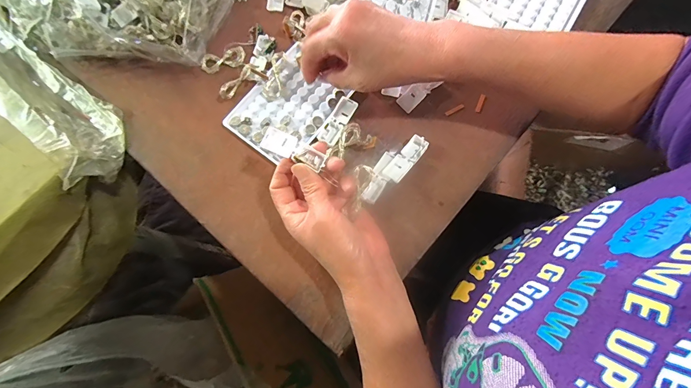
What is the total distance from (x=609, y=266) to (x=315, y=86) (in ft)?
1.023

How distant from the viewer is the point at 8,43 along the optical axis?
0.450 metres

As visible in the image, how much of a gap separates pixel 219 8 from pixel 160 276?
2.062ft

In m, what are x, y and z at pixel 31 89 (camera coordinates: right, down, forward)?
(-0.368, -0.122, 0.420)

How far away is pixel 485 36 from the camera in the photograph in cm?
27.7

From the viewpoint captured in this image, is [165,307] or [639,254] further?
[165,307]

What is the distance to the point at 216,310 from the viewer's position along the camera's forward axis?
1.851ft

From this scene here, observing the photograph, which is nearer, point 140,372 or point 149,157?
point 149,157

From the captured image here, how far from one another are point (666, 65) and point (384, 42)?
21.7 centimetres

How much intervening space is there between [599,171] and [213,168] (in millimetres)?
1009

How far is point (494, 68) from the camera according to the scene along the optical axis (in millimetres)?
278

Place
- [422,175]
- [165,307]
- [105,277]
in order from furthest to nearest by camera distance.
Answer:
[165,307], [105,277], [422,175]

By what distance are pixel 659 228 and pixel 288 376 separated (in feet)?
1.781

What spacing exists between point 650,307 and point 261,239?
0.981 ft

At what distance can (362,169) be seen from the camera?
0.305 m

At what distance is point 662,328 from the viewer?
0.512 feet

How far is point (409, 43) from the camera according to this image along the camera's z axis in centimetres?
27.4

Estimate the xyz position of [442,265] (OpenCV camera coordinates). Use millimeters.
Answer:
(158, 115, 541)

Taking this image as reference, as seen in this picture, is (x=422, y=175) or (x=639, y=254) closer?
(x=639, y=254)

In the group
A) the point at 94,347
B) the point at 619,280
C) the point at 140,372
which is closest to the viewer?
the point at 619,280

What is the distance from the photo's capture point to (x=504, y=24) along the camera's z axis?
0.380 m

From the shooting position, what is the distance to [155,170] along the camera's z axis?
0.380m

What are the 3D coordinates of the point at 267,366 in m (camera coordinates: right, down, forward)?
(-0.126, 0.282, 0.555)
